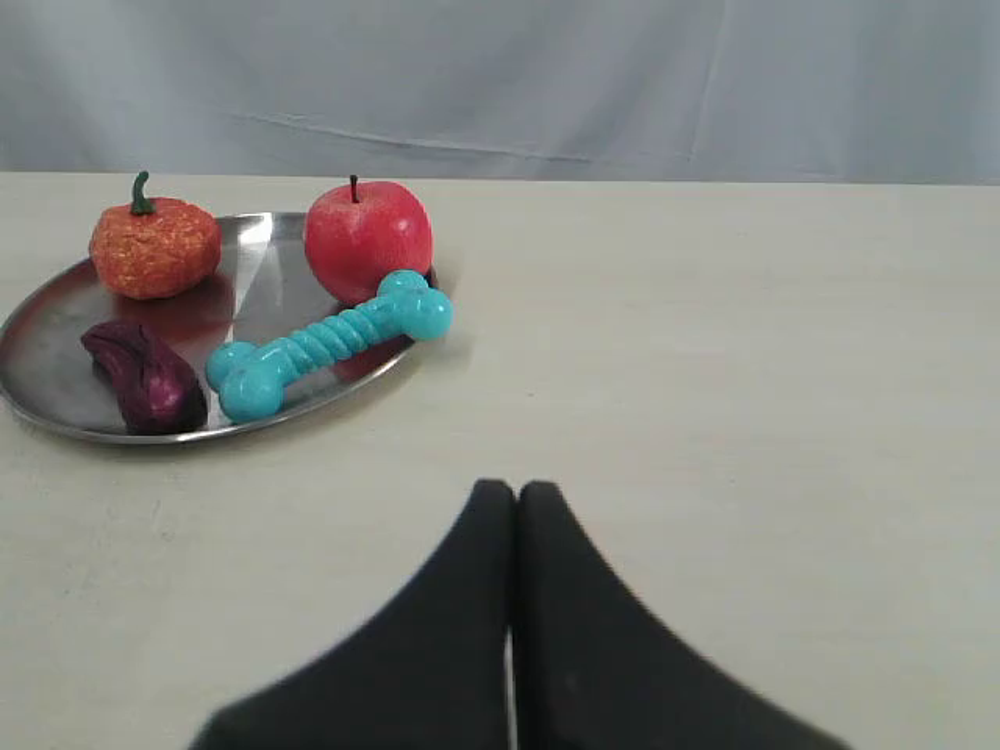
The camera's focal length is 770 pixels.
The silver plate @ (261, 296) and the red apple @ (366, 233) are 4 inches apart.
Edge to edge, the red apple @ (366, 233) spans 3 inches.
Judging by eye, the red apple @ (366, 233) is 18 inches from the camera.
